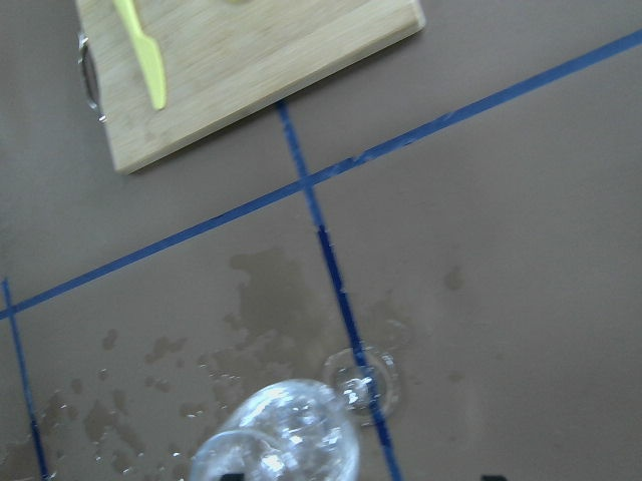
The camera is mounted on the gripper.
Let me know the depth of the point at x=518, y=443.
Approx. 0.36 m

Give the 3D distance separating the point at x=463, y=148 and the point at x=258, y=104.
Approx. 0.19 m

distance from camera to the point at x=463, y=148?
Approx. 0.38 m

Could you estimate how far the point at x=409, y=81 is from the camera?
Approx. 0.40 m

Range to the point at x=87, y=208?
Approx. 0.51 m

